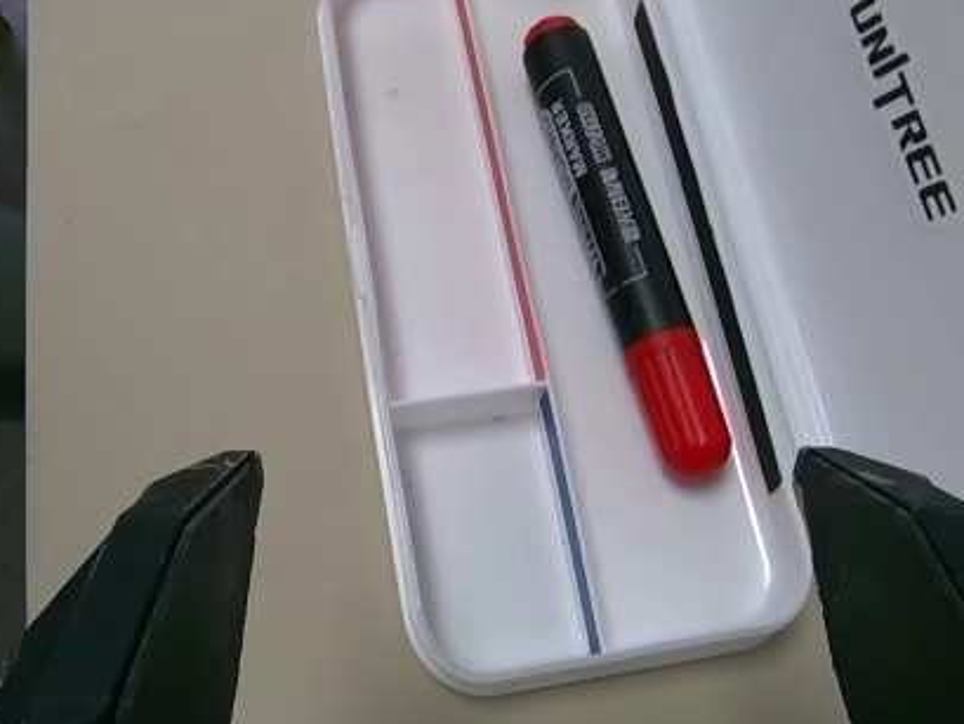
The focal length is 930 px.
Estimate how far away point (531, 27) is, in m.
0.25
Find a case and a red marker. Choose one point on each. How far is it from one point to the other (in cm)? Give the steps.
Case: at (932, 178), depth ≈ 17.9 cm
Red marker: at (597, 166), depth ≈ 22.3 cm
Offset in the image plane ≈ 6.0 cm
Depth offset = 22.3 − 17.9 = 4.4 cm
Distance = √(offset in the image plane² + depth offset²) = √(6.0² + 4.4²) = 7.4 cm
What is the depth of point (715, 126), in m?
0.23
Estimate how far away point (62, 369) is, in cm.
21.5
